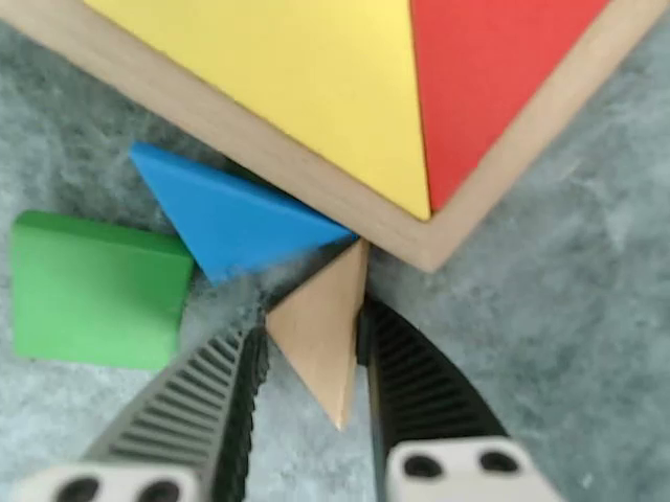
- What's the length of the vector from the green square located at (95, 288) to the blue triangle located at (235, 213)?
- About 3.2 centimetres
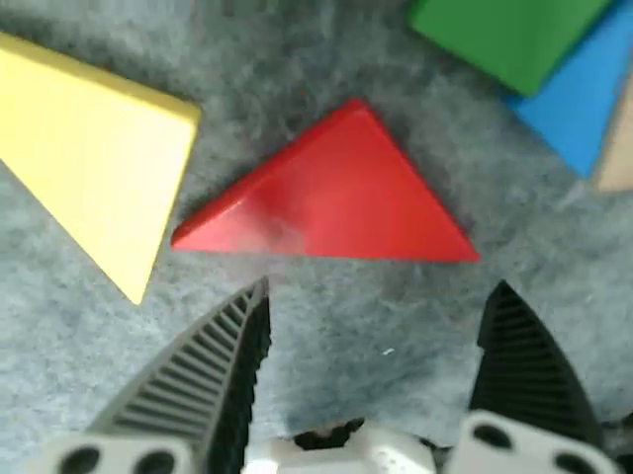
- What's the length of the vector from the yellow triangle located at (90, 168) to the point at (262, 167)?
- About 4.1 centimetres
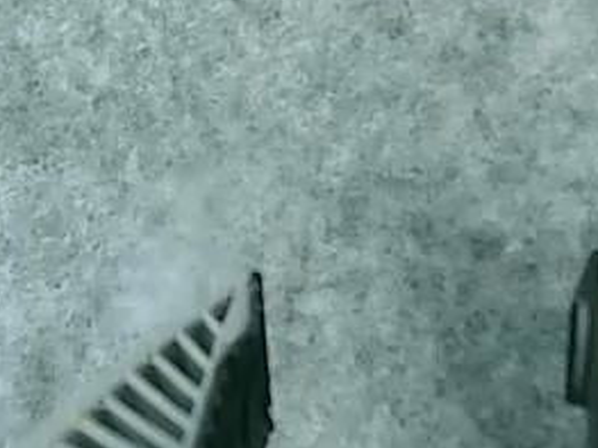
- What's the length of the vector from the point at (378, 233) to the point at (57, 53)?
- About 6.9 centimetres
